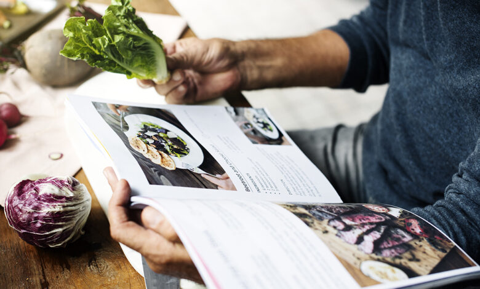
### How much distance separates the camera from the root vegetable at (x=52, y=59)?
It's 66.5 centimeters away.

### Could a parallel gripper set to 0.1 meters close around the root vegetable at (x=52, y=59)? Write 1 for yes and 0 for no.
1

